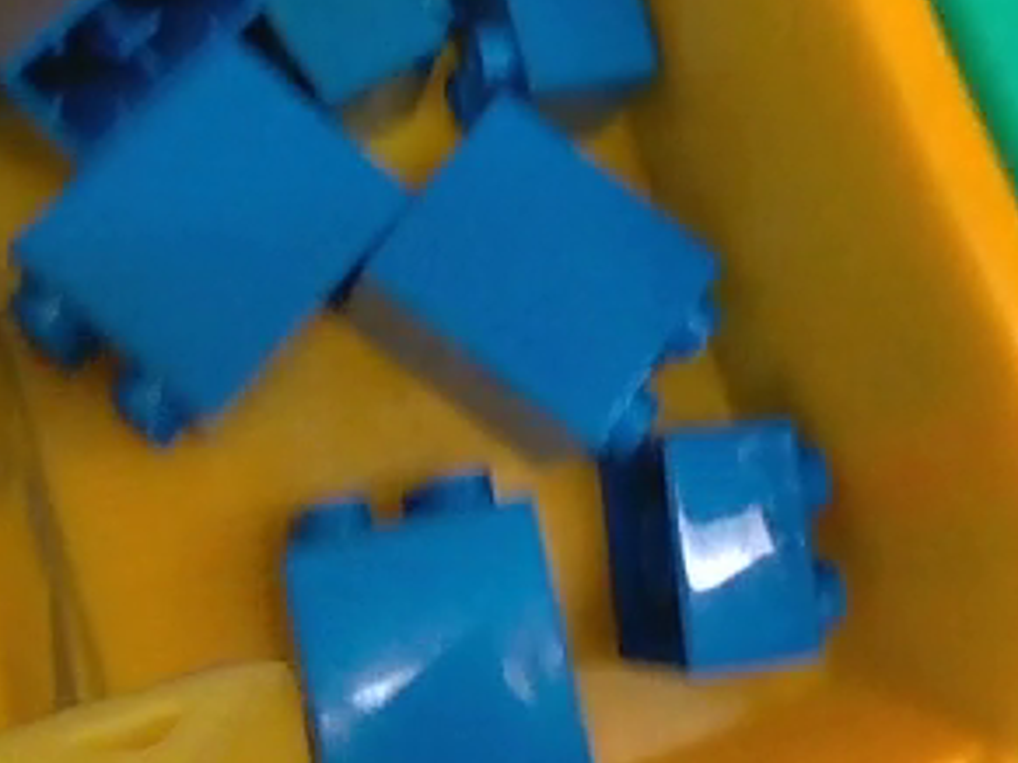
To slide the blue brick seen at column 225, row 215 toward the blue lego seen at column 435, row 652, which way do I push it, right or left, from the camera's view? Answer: right
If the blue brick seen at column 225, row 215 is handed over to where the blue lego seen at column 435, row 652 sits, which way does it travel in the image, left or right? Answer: right
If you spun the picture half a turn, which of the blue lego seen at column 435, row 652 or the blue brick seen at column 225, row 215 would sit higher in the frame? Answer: the blue lego
